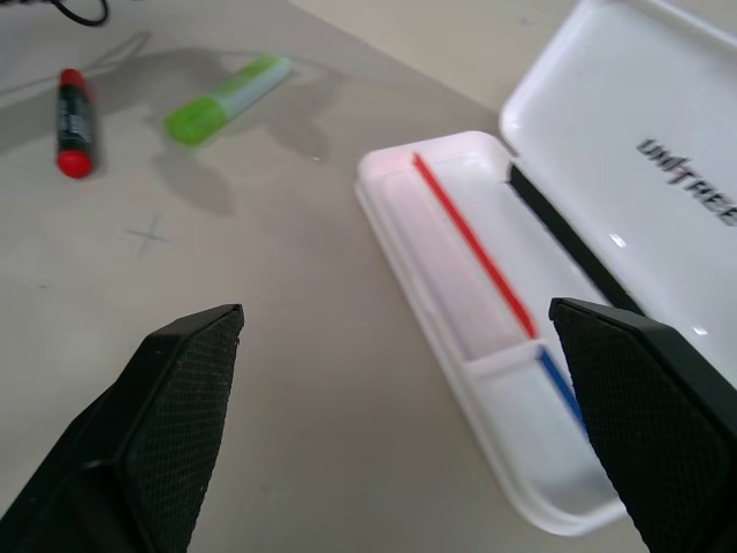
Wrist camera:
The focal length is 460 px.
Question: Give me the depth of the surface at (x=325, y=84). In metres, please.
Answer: Estimated at 0.364 metres.

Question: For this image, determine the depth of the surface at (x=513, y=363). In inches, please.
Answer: Depth: 7.8 inches.

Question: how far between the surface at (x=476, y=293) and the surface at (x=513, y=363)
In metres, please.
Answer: I get 0.039 metres.

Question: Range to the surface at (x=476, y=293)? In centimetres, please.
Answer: Maybe 22.2 centimetres.

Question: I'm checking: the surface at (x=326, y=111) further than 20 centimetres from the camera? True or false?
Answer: true

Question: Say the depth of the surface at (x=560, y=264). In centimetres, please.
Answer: I'd say 23.9 centimetres.

